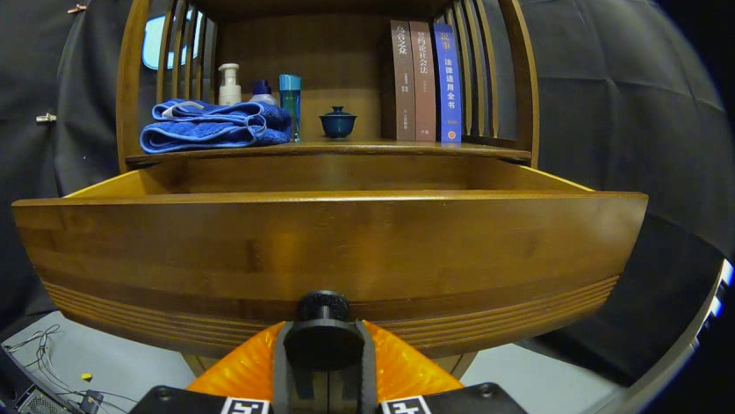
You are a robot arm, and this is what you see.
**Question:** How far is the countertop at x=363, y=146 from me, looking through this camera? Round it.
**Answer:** about 31 cm

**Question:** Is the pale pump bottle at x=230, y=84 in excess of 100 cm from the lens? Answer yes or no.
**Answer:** no

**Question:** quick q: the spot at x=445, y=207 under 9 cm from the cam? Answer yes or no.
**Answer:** no

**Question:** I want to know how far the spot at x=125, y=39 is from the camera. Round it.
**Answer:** about 21 cm

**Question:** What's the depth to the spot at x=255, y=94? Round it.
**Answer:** about 49 cm

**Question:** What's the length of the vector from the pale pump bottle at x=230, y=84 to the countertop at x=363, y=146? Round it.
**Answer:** about 35 cm

